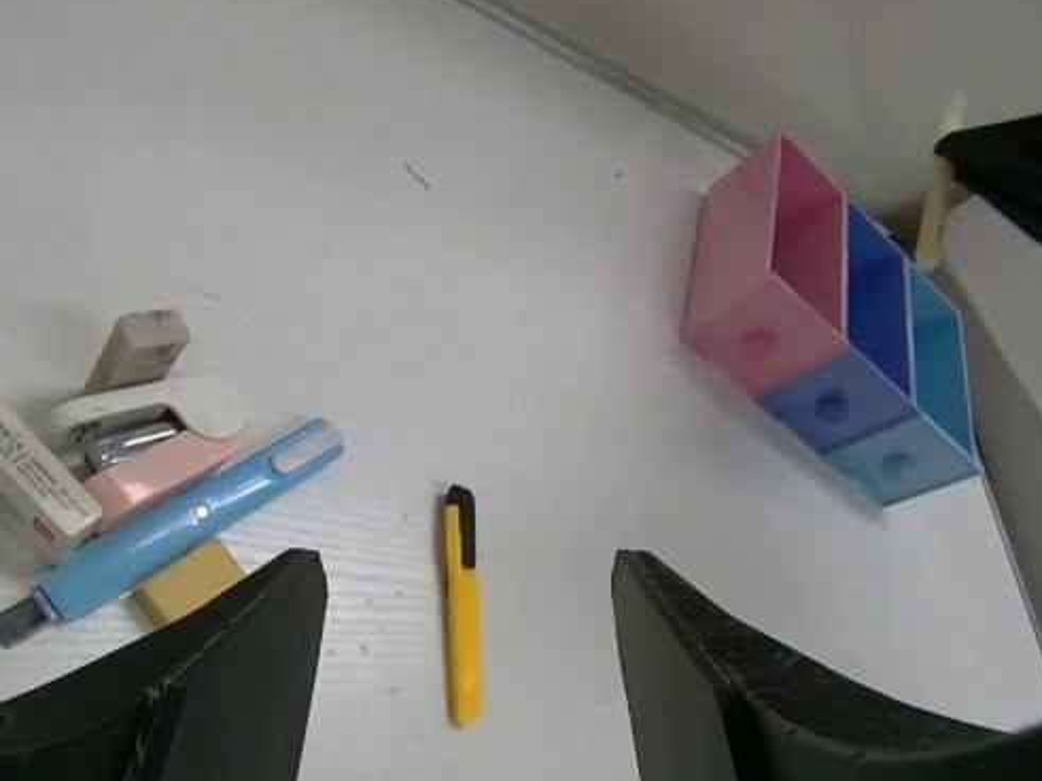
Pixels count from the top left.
The side of the image the tan eraser at column 145, row 344 must move toward to reach the yellow pen at column 461, row 548 is the right.
Answer: to be horizontally centred in the photo, the light blue pen-like cutter at column 149, row 542 moves right.
Toward the tan eraser at column 145, row 344, the light blue pen-like cutter at column 149, row 542 must move in the image in this vertical direction: up.
